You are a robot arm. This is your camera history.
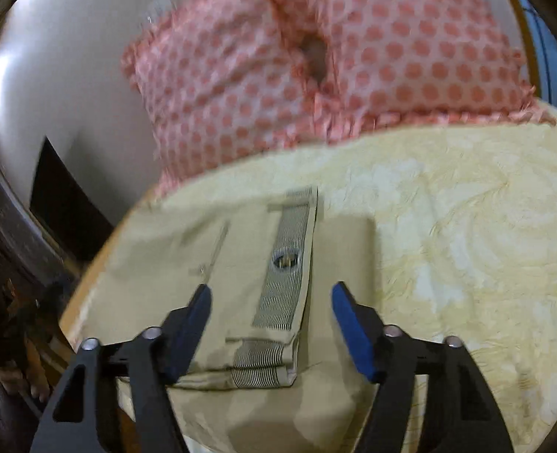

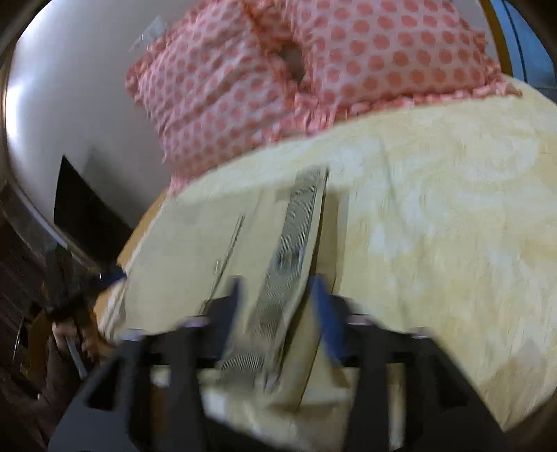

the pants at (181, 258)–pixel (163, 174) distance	62.1 centimeters.
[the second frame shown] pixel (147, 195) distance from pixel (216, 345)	98.5 centimeters.
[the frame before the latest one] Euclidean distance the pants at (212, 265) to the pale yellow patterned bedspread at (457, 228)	22.5 centimeters.
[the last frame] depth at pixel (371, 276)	13.1 centimeters.
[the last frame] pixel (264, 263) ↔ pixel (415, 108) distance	31.4 centimeters.
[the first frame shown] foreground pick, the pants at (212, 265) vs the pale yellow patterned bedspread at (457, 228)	The pale yellow patterned bedspread.
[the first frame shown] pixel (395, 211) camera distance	18.4 centimeters.
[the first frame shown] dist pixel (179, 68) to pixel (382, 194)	44.1 centimeters.
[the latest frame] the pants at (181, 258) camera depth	26.4 centimeters.
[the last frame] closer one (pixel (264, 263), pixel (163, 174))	Pixel (264, 263).
